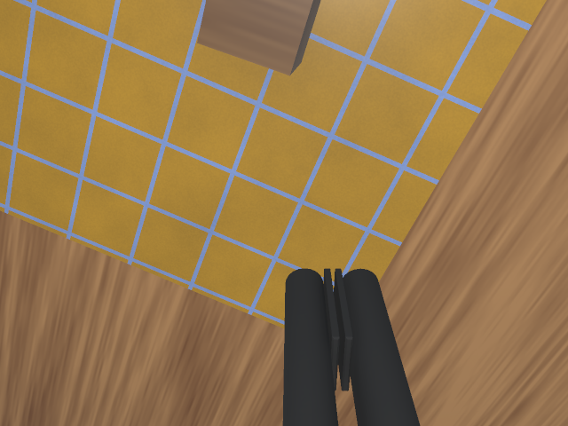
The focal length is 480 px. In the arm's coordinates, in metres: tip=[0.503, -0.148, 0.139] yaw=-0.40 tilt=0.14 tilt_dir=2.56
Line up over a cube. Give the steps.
Cube: pixel (260, 30)
Going straight down, the gripper lands at: (344, 165)
Gap right in the image: about -0.028 m
Gap up in the image: about 0.053 m
Image right, in the arm's axes = (cos(yaw), sin(yaw)) = (cos(-0.40), sin(-0.40)) = (0.921, -0.389)
Image up, in the arm's axes = (-sin(yaw), cos(yaw)) = (0.389, 0.921)
Move = gap right * image right + gap up * image up = -0.028 * (0.921, -0.389) + 0.053 * (0.389, 0.921) = (-0.005, 0.060) m
Goal = tip + move = (0.503, -0.148) + (-0.005, 0.060) = (0.498, -0.088) m
Distance to move = sqrt((-0.005)^2 + 0.060^2) = 0.060 m
Lined up before moving (within 0.02 m)? 0.060 >= 0.02, so no
